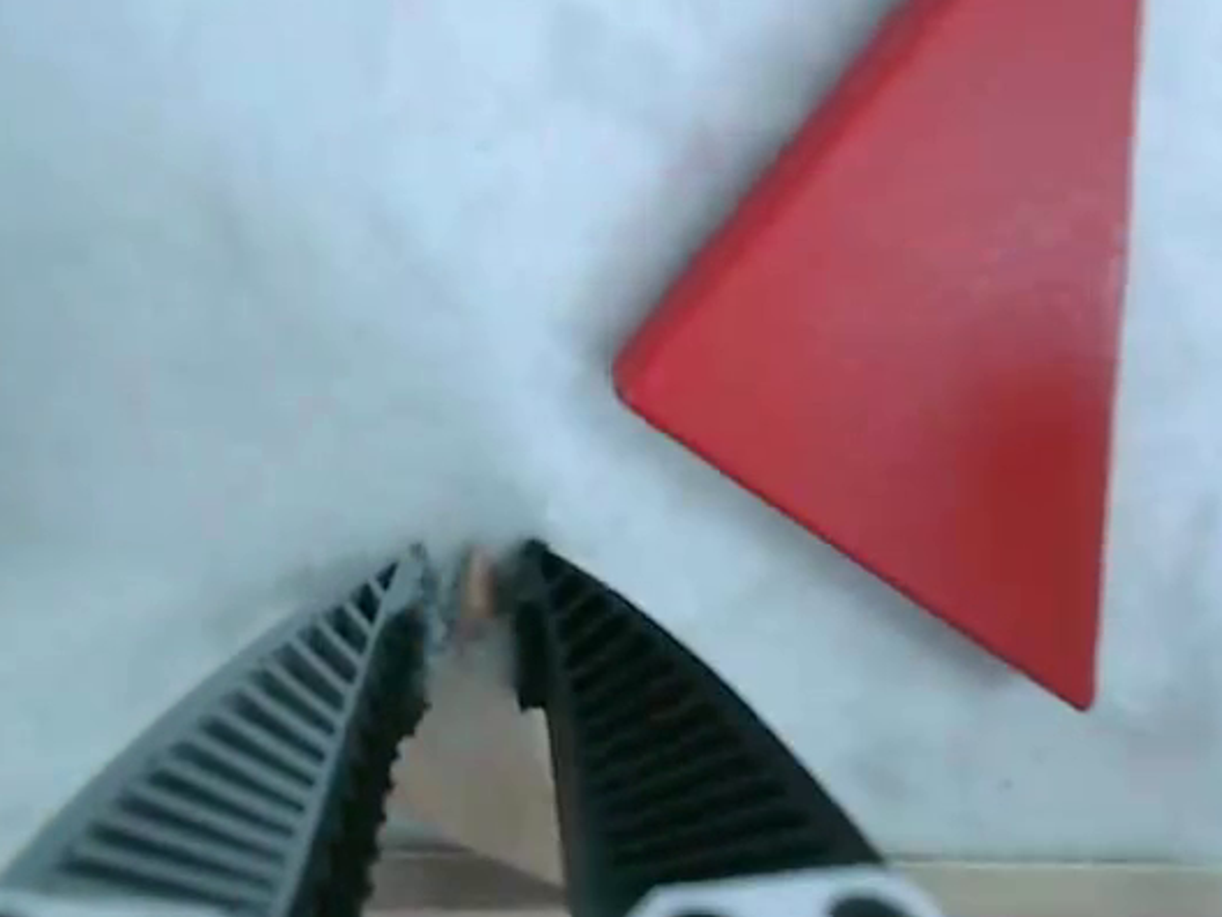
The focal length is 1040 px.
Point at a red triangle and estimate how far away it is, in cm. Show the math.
Location: (940, 304)
Edge pixels: (708, 245), (1124, 276)
Size in the image = √((1124 - 708)² + (276 - 245)²) = 417 px
True size ≈ 4.1 cm
Depth = focal length × true size / size in the image = 1040 × 4.1 / 417 = 10.2 cm
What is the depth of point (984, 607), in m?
0.116
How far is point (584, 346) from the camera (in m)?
0.112
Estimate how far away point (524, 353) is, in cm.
11.3
